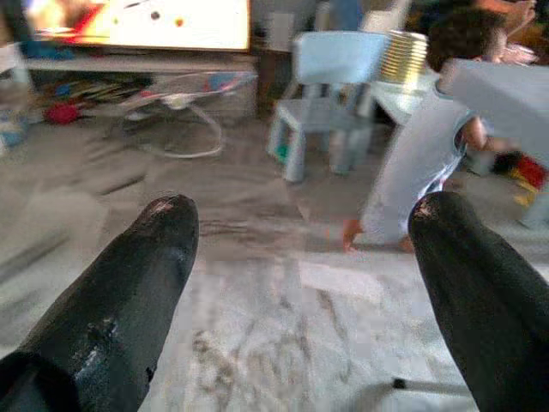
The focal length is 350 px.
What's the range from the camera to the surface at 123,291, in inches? The surface at 123,291 sits about 2.5 in away.
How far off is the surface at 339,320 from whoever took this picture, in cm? I'd say 101.1 cm.
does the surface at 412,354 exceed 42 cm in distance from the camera yes
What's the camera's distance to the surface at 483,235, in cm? Roughly 7.9 cm from the viewpoint.
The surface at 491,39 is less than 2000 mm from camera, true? yes
